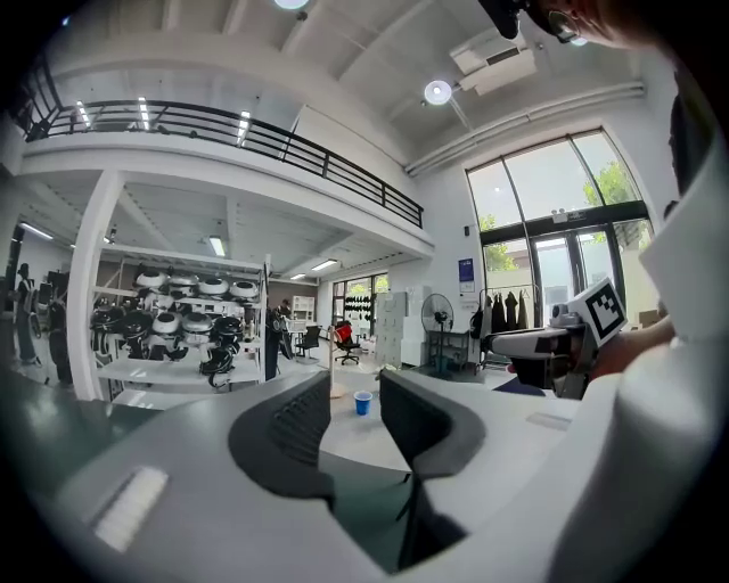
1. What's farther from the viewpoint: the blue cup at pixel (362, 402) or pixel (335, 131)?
pixel (335, 131)
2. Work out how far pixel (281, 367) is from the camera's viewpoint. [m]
3.506 m
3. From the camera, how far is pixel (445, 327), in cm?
321.0 cm
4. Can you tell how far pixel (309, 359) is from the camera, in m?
4.317 m
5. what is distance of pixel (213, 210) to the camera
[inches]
85.2 in
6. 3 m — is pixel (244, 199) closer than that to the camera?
yes
